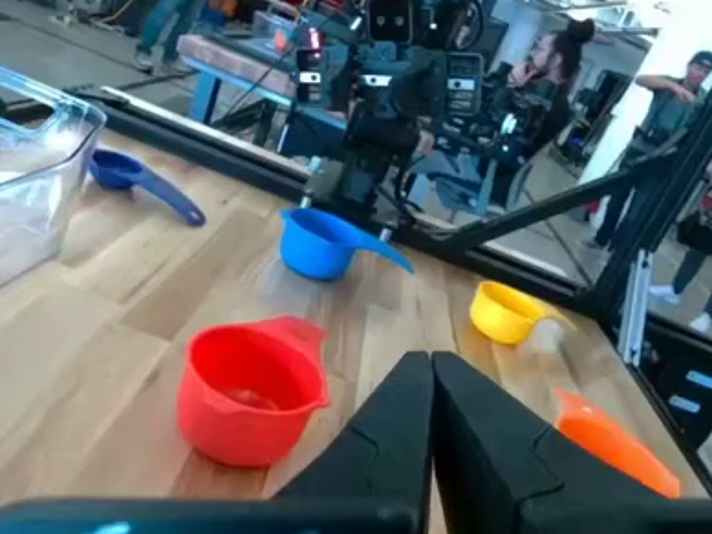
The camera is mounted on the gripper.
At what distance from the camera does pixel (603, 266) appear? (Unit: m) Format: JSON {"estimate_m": 0.82}
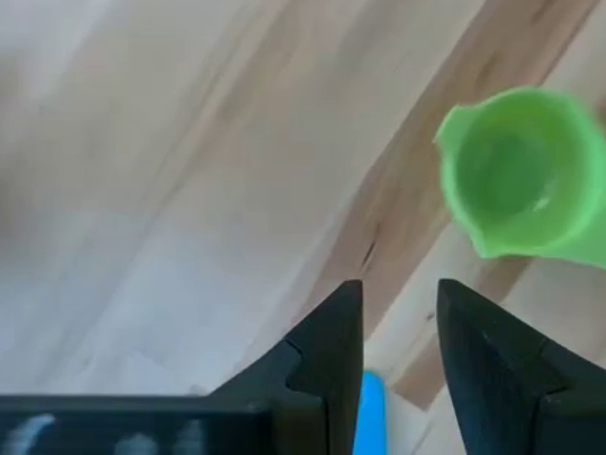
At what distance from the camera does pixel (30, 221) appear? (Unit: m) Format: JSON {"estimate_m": 0.22}
